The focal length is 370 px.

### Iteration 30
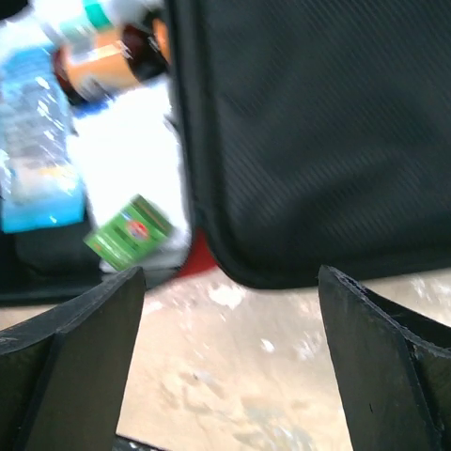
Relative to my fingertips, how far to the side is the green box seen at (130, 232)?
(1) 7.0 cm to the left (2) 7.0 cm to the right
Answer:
(1) 7.0 cm to the left

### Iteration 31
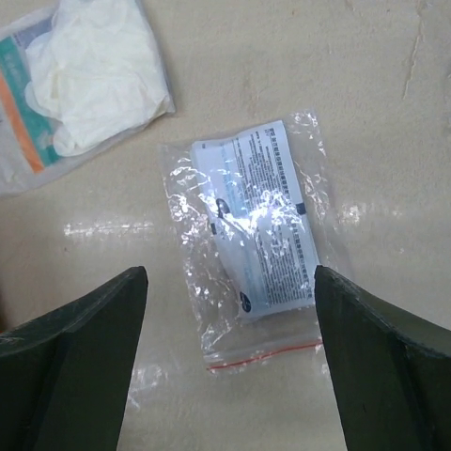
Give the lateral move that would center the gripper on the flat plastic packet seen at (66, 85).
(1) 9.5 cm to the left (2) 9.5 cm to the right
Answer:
(1) 9.5 cm to the left
